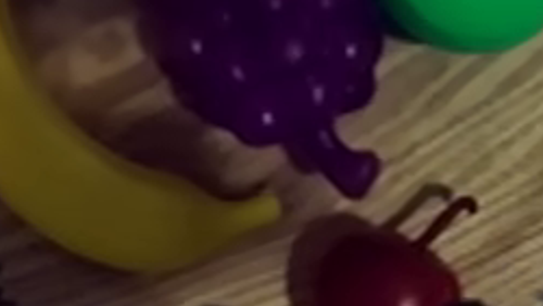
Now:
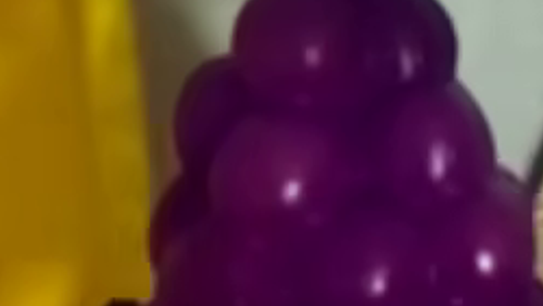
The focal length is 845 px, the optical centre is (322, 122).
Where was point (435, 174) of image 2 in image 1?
moved
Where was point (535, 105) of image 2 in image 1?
out of view
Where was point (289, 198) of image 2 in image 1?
out of view
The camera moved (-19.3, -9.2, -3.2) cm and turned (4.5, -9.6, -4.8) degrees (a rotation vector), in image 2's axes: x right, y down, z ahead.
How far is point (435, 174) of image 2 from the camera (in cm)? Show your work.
In image 1: it moved, so can't triangulate
Depth ≈ 10.8 cm
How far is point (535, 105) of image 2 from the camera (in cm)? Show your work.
In image 1: out of view, so can't triangulate
Depth ≈ 32.6 cm
